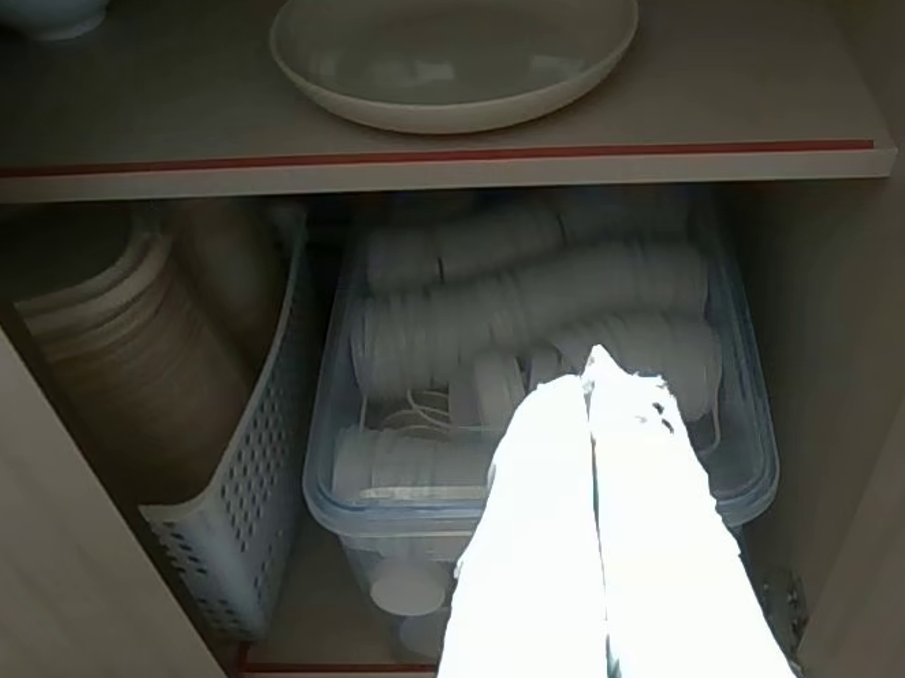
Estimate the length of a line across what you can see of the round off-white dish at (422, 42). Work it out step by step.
Physical size ≈ 19.6 cm
Edges: (271, 42), (630, 42)
Size in the image = 630 - 271 = 359 px
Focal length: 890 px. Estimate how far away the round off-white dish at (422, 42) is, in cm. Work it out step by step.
Depth = focal length × physical size / size in the image = 890 × 19.6 / 359 = 48.6 cm
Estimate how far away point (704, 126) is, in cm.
44.3
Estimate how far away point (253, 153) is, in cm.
44.5
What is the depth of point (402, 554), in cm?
58.4
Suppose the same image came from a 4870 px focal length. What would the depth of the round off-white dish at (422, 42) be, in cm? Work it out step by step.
Depth = focal length × physical size / size in the image = 4870 × 19.6 / 359 = 265.9 cm
